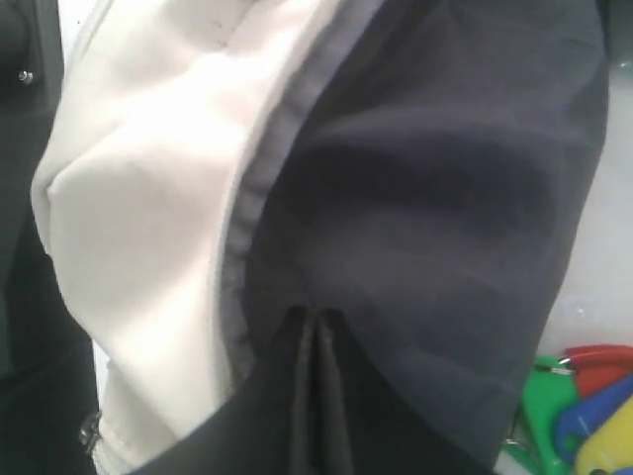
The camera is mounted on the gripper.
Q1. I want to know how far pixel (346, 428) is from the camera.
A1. About 7.0 cm from the camera.

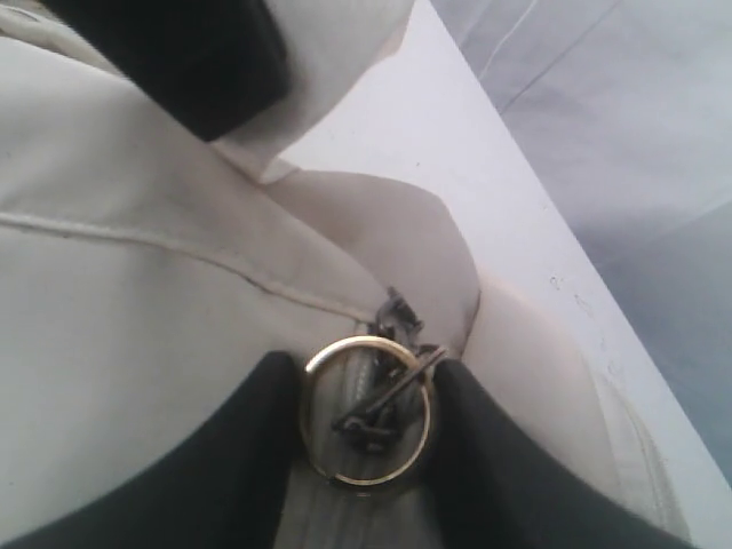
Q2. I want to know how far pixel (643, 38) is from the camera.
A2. About 40.4 cm from the camera.

